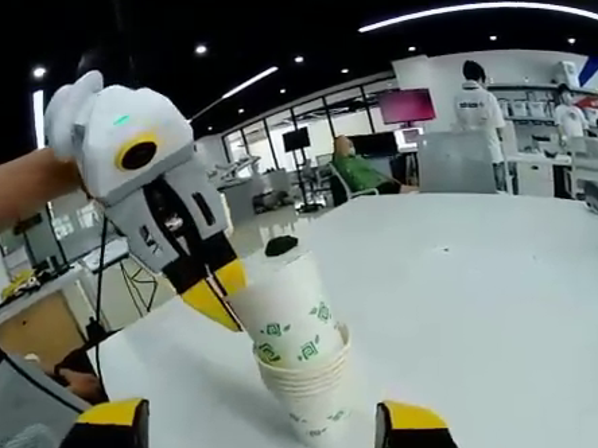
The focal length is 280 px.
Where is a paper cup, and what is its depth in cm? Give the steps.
Pixel: (283, 311)
Opposite edges: (253, 341), (327, 301)
Size in the image = sqrt((327 - 253)^2 + (341 - 301)^2) = 84 px
True size ≈ 5.7 cm
Depth = focal length * true size / size in the image = 280 * 5.7 / 84 = 19.0 cm
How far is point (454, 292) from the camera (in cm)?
36.6
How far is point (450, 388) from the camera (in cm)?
22.3
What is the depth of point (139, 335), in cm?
52.0
